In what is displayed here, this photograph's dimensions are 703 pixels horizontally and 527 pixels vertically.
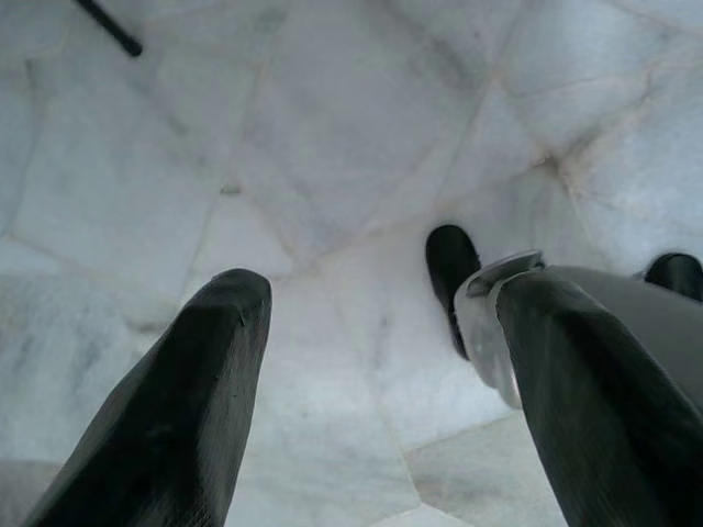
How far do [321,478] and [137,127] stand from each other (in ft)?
1.96

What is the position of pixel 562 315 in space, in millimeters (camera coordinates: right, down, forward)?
(35, 9, 76)

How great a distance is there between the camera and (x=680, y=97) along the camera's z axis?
0.58 m

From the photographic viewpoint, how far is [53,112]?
2.241ft

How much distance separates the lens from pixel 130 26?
0.65 m

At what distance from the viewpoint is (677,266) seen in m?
0.59

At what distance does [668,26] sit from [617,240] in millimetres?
281

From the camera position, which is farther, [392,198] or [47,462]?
[47,462]

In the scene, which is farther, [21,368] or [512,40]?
[21,368]

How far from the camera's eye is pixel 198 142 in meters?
0.66

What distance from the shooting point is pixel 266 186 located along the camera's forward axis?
0.65m

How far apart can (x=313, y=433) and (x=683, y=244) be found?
1.903 feet

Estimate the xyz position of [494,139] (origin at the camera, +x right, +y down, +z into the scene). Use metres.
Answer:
(0.190, -0.168, 0.610)

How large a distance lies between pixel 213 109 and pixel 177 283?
0.27m

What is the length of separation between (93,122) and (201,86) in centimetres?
18.1

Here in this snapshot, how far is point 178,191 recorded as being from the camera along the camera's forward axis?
0.67 meters

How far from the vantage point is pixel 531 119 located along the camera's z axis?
23.74 inches

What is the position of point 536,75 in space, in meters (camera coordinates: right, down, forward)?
(0.242, -0.252, 0.597)

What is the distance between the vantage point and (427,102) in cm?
61.5

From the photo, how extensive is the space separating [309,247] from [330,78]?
23.9 centimetres
